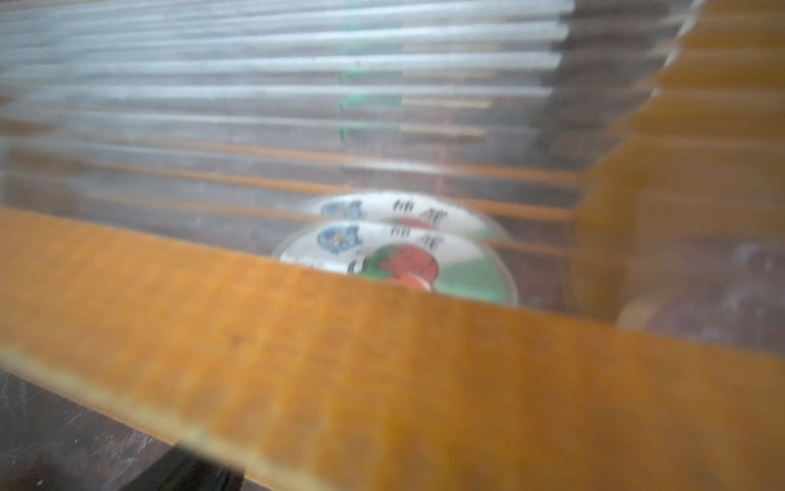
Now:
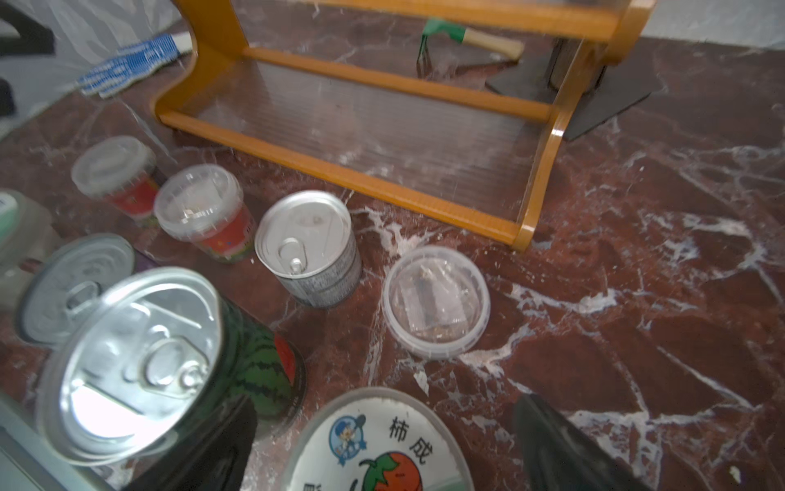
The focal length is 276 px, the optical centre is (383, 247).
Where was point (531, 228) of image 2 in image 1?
out of view
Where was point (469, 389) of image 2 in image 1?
out of view
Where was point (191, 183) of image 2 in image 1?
out of view
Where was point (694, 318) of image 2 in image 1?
out of view
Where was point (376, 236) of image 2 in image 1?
out of view
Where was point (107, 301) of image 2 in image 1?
out of view
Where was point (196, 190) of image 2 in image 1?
out of view
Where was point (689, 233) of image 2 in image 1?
out of view
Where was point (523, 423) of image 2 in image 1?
on the gripper
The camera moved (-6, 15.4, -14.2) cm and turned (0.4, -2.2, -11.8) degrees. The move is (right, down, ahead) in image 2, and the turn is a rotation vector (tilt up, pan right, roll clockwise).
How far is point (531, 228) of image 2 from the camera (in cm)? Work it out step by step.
Same point in image 1: out of view, so can't triangulate
Depth ≈ 22.8 cm
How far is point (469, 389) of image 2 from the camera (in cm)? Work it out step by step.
Same point in image 1: out of view, so can't triangulate
Depth ≈ 20.8 cm
